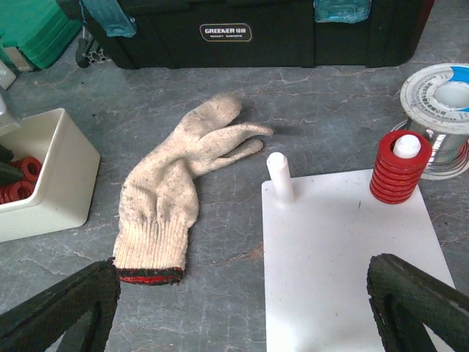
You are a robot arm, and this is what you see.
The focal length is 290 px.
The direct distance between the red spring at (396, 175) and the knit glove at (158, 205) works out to 18.7cm.
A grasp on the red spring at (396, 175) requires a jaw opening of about 2.9cm.
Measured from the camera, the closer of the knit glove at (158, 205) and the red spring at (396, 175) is the red spring.
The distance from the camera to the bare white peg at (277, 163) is 18.4cm.
